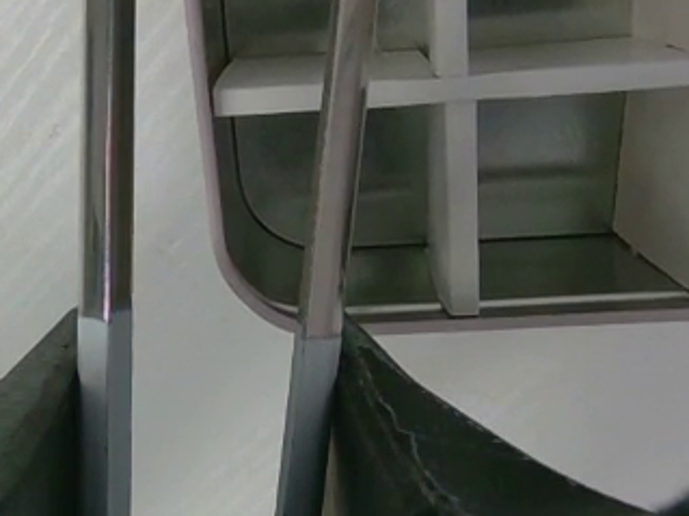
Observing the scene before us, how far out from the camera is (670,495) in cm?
25.9

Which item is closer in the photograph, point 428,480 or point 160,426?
point 428,480

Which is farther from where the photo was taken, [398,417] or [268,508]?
[268,508]

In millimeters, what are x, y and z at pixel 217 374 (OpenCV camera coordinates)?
(-34, 30, 243)

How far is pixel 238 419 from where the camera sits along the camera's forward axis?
0.814 ft

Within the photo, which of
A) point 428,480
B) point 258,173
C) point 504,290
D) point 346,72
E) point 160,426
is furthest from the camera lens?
point 160,426

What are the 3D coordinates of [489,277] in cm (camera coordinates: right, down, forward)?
(3.0, 0.4, 20.6)

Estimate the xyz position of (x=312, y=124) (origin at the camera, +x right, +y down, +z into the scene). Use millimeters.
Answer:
(-8, -31, 219)

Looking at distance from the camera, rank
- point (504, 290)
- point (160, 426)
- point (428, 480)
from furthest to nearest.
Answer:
point (160, 426) > point (504, 290) > point (428, 480)

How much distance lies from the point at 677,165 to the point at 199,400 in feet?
0.42

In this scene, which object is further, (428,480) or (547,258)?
(547,258)

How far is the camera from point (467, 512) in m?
0.07

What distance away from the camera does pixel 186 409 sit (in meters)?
0.25

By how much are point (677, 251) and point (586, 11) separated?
0.06 m

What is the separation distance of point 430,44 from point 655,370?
117 millimetres

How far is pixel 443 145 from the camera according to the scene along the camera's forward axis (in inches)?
6.79

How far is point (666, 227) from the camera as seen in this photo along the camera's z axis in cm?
19.7

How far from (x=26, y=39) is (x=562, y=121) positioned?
12.7 cm

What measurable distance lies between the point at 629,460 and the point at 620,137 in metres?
0.09

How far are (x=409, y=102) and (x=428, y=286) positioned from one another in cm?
4.8

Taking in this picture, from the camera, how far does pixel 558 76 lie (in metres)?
0.17

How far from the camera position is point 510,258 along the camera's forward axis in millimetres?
218

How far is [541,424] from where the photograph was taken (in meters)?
0.25
